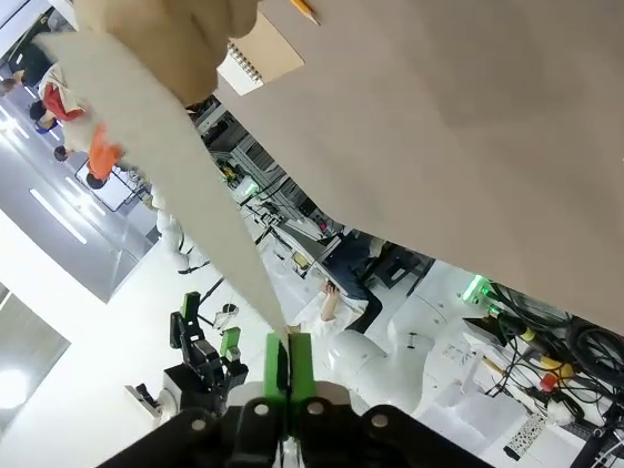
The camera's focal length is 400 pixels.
How much distance separates the camera from point <580, 60>?
[A] 13 in [B] 6 in
Answer: [B]
In this picture, how far from the camera is point <28, 141>?
[A] 151 in [B] 533 in [C] 283 in [D] 80 in
Answer: [A]
Work out how far point <9, 125> is from the camera's viewpoint.
[A] 73 in [B] 19 in [C] 143 in [D] 37 in
Answer: [C]
Let me know the depth of point <37, 242>.
[A] 119 in [B] 178 in [C] 79 in [D] 266 in
Answer: [A]
Estimate, in the real 3D scene, the distance from point <580, 60> to point <324, 65>.
[A] 10 in [B] 23 in [C] 15 in [D] 34 in
Answer: [A]
Quick one: point <324, 65> nearer the lens than point <227, 379>?
[A] No [B] Yes
Answer: [B]
